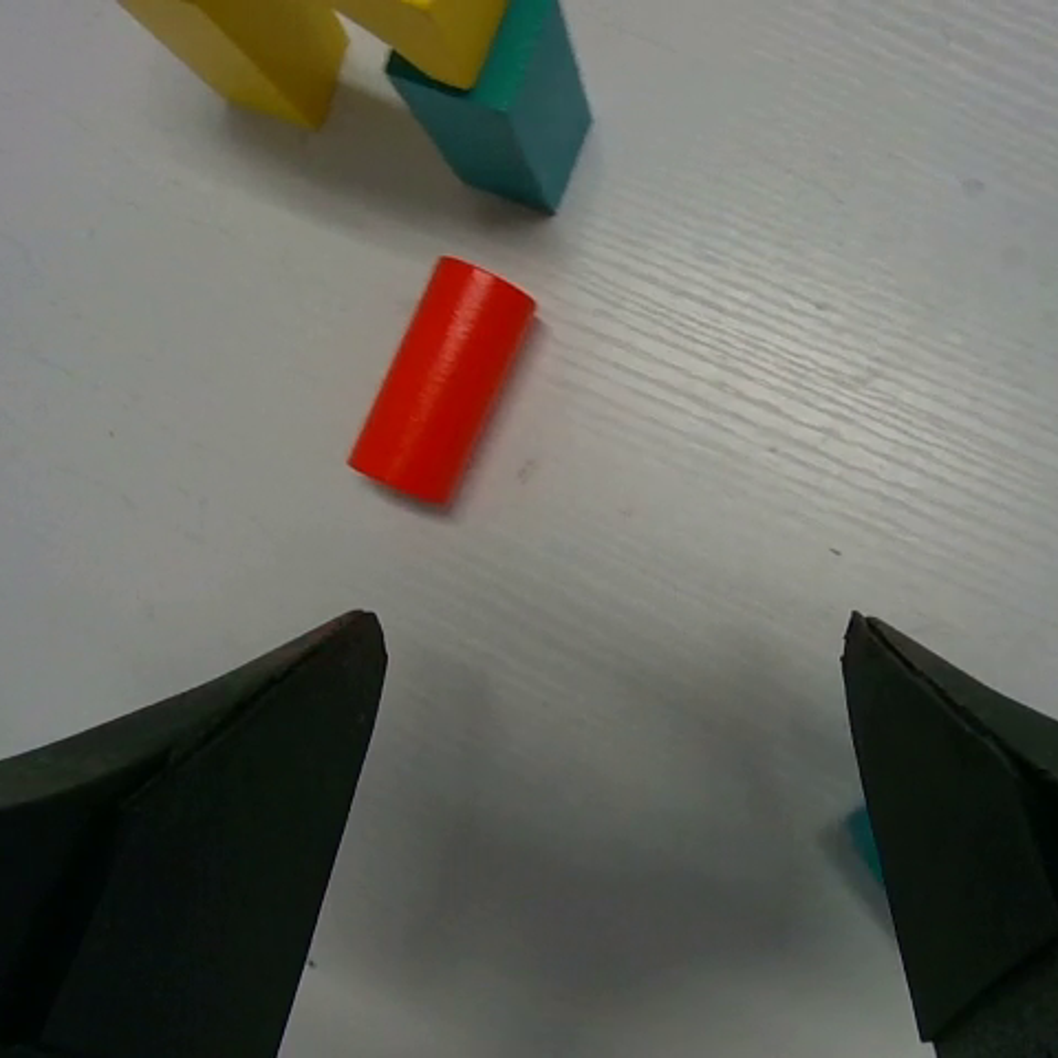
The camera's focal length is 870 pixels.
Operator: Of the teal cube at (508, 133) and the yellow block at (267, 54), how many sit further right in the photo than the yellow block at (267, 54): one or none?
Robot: one
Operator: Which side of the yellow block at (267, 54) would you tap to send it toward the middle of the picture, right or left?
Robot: left
